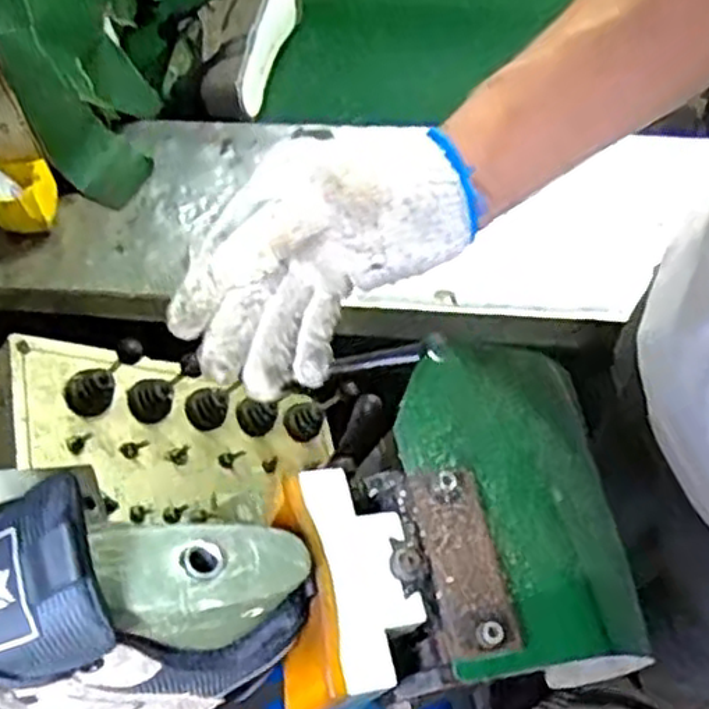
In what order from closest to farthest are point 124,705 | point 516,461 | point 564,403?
1. point 124,705
2. point 516,461
3. point 564,403

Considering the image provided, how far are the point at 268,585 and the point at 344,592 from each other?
0.04 m

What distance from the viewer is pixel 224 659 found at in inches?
14.73

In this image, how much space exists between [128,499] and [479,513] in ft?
1.37

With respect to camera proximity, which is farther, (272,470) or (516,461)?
(272,470)

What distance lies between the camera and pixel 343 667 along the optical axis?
0.36 meters

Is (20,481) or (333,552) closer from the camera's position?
(333,552)

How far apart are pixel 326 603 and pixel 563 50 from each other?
0.29 m

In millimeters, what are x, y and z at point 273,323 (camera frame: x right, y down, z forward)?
(-42, -15, 458)

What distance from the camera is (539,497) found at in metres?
0.43

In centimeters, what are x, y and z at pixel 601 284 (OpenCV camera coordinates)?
(22.8, -6.3, 82.1)

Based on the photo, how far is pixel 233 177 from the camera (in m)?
0.96

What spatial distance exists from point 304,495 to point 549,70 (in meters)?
0.24

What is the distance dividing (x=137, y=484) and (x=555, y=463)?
0.42 meters

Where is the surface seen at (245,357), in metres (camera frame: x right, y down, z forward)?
(-0.056, 0.002, 0.447)

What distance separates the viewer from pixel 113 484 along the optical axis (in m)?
0.73

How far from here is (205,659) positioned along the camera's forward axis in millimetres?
369

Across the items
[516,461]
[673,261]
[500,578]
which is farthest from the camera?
[673,261]

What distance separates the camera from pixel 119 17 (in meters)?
1.04

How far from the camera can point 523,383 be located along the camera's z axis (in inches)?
18.75

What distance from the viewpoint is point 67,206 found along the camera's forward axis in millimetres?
929

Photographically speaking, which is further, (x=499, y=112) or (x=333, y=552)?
(x=499, y=112)

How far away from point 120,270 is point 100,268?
2.1 cm
